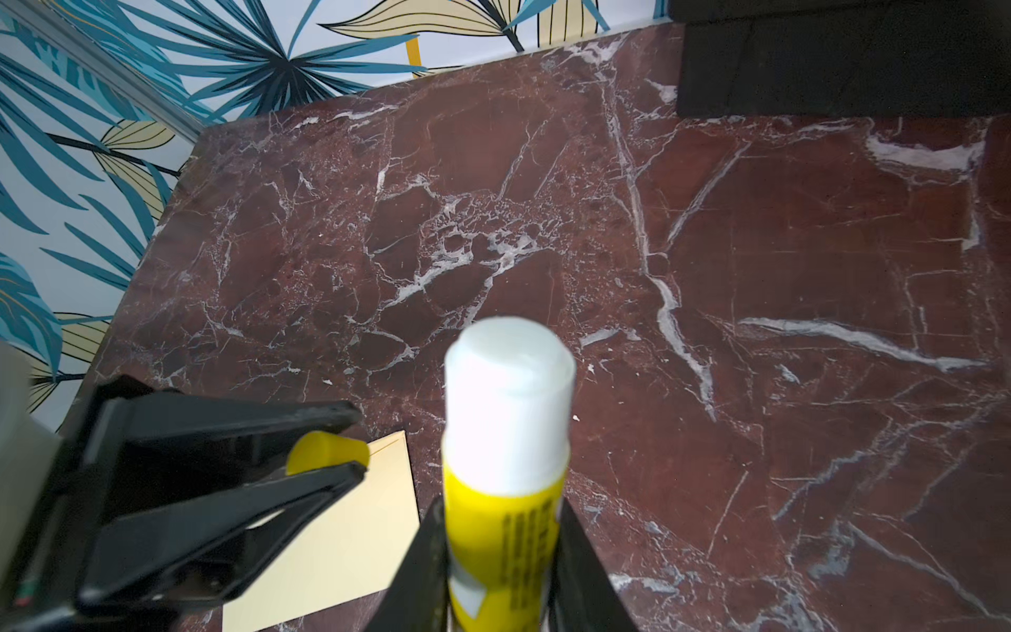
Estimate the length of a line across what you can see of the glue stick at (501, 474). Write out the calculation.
True span ≈ 2.3 cm
Edge pixels: (443, 472), (564, 477)
Span in pixels = √((564 - 443)² + (477 - 472)²) = 121 px
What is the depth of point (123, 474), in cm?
13.0
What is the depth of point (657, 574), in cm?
24.3
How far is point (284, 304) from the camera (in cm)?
44.8
